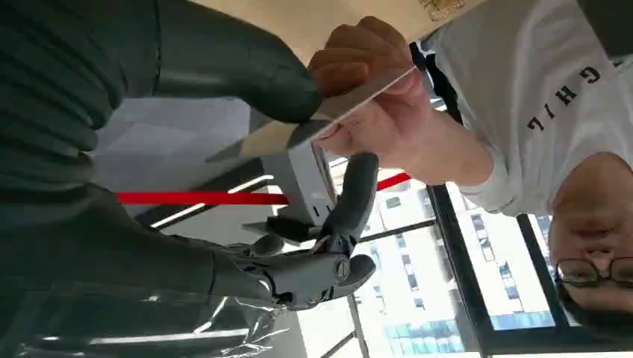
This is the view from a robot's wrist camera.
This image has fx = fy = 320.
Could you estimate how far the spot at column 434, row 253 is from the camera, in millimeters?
Roughly 3633mm from the viewpoint.
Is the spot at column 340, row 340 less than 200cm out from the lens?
no
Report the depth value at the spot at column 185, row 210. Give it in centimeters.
417.3cm.
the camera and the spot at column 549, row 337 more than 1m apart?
yes
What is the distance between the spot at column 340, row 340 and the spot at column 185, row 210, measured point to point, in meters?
Approximately 2.488m.
